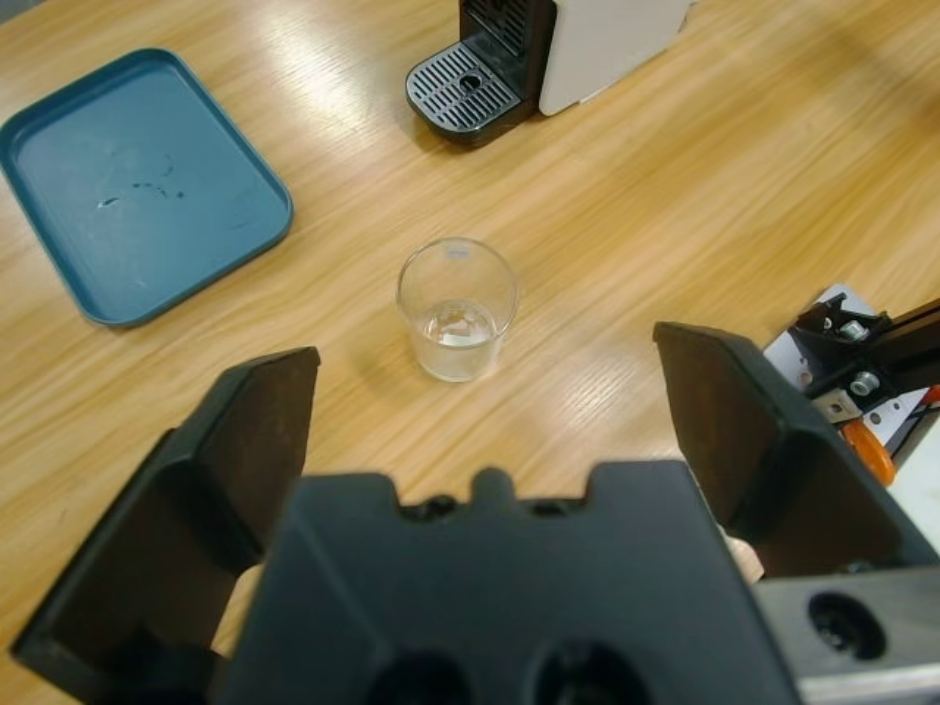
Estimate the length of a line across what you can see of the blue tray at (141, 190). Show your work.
True size ≈ 17.3 cm
Edge pixels: (42, 240), (235, 128)
Size in the image = √((235 - 42)² + (240 - 128)²) = 223 px
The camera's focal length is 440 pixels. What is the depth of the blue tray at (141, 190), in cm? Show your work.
Depth = focal length · true size / size in the image = 440 · 17.3 / 223 = 34.1 cm
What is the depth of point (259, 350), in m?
0.32
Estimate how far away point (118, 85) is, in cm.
37.3
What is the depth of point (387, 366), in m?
0.33
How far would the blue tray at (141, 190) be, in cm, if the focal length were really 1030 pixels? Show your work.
Depth = focal length · true size / size in the image = 1030 · 17.3 / 223 = 79.9 cm
